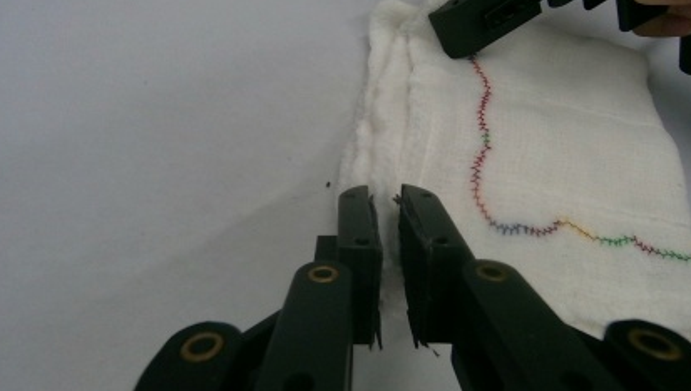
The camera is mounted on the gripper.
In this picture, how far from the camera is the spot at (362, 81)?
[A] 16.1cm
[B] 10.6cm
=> [A] 16.1cm
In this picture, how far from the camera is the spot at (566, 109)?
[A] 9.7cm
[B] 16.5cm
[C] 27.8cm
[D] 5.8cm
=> [B] 16.5cm
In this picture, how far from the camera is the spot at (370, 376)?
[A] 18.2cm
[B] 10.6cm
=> [B] 10.6cm
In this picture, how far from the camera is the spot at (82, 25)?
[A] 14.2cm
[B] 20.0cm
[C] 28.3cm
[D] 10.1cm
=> [A] 14.2cm
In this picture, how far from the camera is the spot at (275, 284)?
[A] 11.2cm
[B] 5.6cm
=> [A] 11.2cm
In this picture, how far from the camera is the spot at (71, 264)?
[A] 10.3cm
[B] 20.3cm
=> [A] 10.3cm
